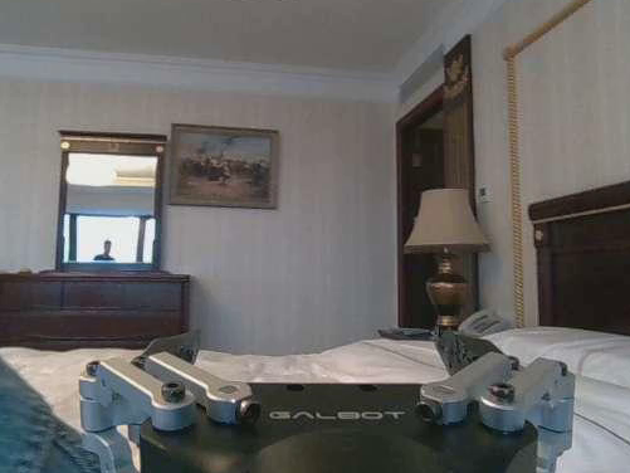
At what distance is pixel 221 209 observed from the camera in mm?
3653

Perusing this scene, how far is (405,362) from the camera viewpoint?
1.153m

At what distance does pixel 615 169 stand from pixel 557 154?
1.093ft

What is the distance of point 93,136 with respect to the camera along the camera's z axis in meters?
3.435

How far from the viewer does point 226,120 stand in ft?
12.190

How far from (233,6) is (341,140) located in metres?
1.338

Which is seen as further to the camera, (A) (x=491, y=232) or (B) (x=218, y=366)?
(A) (x=491, y=232)

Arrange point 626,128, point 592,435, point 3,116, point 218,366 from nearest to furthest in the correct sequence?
point 592,435, point 218,366, point 626,128, point 3,116

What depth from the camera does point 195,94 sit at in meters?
3.678

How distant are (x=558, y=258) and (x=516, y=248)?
0.348 m

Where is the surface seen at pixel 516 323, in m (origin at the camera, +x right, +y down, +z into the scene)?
(0.951, 0.413, 2.369)

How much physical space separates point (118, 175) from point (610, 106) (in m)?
3.001

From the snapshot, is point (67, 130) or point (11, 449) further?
point (67, 130)

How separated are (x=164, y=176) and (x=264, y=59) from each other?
116.1cm

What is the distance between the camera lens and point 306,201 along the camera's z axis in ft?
12.450

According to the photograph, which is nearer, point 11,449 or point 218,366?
point 11,449

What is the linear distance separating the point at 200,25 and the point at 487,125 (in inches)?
75.86

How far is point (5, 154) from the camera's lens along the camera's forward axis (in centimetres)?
336.1

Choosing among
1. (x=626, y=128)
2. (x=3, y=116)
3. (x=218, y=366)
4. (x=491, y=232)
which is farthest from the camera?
(x=3, y=116)

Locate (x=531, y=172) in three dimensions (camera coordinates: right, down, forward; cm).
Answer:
(99.3, -29.4, 228.8)

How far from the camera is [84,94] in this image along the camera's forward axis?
3504 millimetres

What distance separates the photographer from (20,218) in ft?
10.981

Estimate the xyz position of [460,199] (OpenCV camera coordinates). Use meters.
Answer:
(0.741, -0.191, 2.535)
